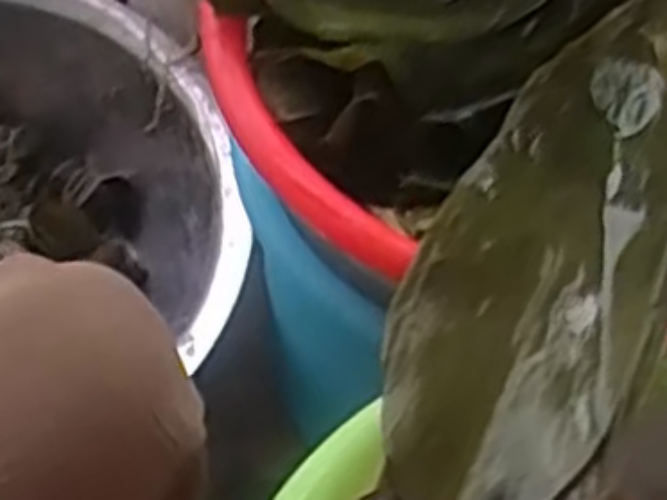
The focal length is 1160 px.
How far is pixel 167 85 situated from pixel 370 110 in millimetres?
348

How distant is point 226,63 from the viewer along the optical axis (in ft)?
1.95

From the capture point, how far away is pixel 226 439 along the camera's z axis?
2.512 feet

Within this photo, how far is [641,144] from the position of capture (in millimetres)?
599

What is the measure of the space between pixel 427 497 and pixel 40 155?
602 mm

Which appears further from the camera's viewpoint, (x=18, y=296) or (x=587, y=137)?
(x=587, y=137)

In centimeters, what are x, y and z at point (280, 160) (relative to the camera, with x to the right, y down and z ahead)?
(-2.6, -4.4, 57.5)

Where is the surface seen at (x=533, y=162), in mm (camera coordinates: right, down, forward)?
(95, -43, 575)

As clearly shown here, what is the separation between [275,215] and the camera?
0.72 meters

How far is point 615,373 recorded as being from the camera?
0.48 metres

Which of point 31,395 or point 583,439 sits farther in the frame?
point 583,439

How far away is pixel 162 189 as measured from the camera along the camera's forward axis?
38.48 inches

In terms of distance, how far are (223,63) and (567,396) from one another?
9.57 inches

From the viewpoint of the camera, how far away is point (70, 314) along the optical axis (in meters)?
0.36

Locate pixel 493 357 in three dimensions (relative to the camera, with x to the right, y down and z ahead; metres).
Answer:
(0.064, 0.043, 0.484)

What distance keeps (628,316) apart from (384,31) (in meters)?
0.23

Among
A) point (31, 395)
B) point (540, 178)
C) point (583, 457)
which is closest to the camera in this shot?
point (31, 395)

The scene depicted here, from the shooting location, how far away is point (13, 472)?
1.092 feet

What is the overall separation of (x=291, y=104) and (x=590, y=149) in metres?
0.15

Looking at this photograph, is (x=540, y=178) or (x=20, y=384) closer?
(x=20, y=384)

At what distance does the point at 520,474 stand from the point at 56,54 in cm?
61.9

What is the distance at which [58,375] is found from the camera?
0.35m

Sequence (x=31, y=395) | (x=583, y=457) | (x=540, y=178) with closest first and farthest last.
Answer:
(x=31, y=395), (x=583, y=457), (x=540, y=178)
